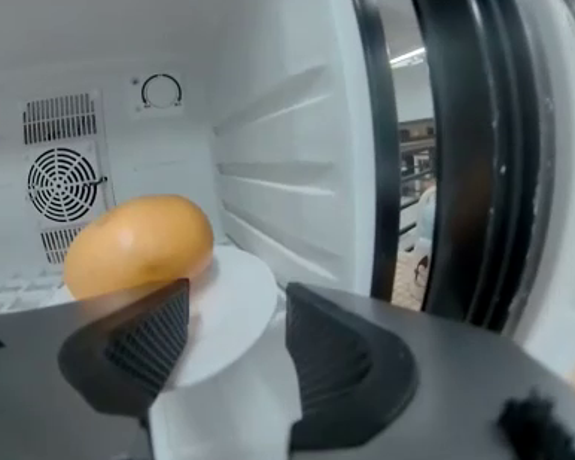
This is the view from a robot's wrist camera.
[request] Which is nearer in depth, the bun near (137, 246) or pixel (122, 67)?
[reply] The bun near (137, 246)
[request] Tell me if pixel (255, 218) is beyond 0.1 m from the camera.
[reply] Yes
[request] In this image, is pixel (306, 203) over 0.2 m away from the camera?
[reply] No
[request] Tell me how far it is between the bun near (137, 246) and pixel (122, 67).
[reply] Approx. 0.197 m
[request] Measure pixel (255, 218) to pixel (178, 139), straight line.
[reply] Approx. 0.129 m
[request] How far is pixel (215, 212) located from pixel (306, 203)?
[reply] Approx. 0.163 m
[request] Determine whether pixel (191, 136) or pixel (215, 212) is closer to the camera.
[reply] Pixel (191, 136)
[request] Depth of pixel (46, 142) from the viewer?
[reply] Approx. 0.133 m
